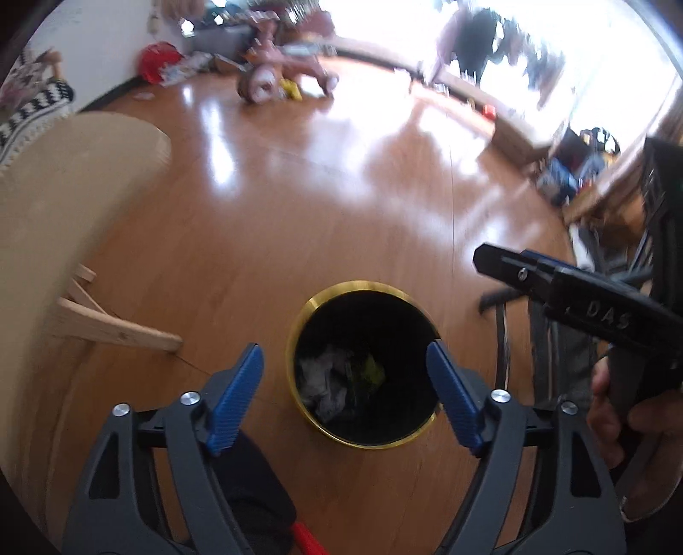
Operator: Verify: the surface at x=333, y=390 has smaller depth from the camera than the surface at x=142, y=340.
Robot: no
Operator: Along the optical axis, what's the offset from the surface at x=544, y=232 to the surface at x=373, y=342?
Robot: -65.2cm
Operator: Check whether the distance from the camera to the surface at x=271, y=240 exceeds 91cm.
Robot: no
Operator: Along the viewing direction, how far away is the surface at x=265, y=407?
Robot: 48.7cm
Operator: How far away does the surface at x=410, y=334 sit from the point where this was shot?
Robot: 43.0cm
